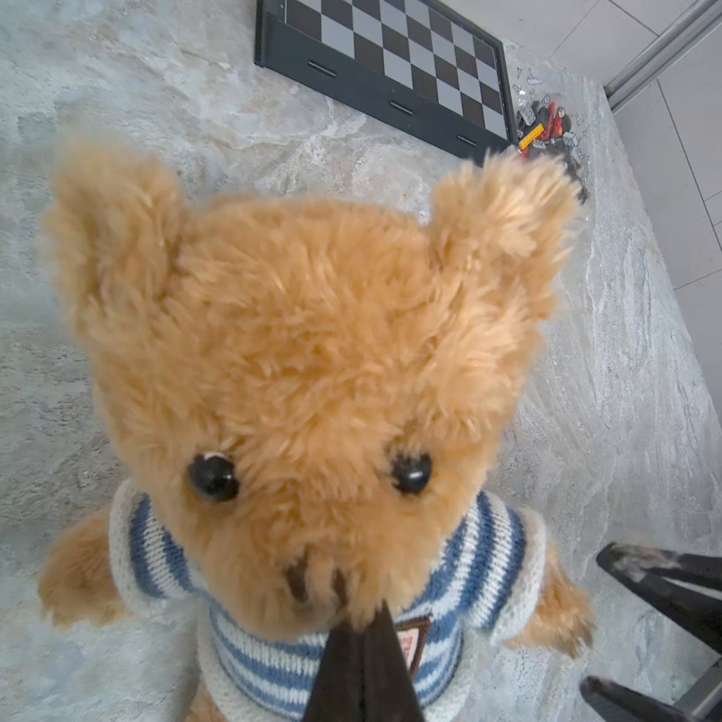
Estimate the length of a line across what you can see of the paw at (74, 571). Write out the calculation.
Actual size ≈ 2.6 cm
Edges: (40, 578), (110, 565)
Apparent size = √((110 - 40)² + (578 - 565)²) = 71 px
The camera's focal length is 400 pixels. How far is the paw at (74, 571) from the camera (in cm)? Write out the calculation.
Depth = focal length · actual size / apparent size = 400 · 2.6 / 71 = 14.6 cm
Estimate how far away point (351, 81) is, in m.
0.33
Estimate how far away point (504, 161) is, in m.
0.10
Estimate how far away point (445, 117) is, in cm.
36.2
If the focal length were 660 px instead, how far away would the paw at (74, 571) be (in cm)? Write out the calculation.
Depth = focal length · actual size / apparent size = 660 · 2.6 / 71 = 24.2 cm
